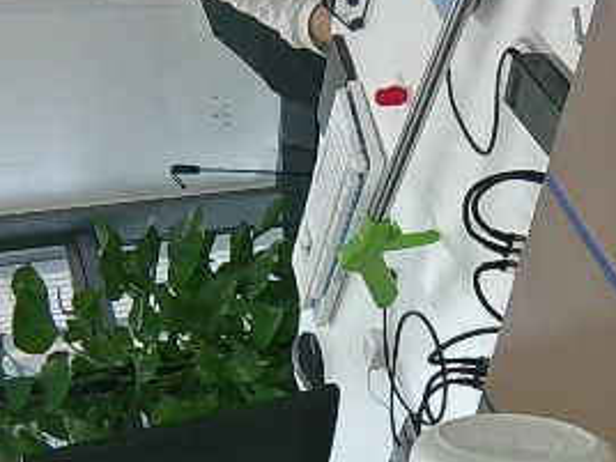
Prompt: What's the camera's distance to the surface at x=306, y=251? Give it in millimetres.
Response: Roughly 1600mm from the viewpoint.

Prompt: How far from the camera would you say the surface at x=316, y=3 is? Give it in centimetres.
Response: Approximately 178.1cm.

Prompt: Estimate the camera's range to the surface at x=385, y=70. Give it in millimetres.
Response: The depth is 1253mm.

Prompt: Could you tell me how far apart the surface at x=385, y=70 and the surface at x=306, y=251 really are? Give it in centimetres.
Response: The distance is about 41.9cm.

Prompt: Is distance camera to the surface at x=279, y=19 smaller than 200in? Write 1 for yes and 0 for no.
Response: 1

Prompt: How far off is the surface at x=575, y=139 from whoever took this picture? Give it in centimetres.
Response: I'd say 70.7cm.

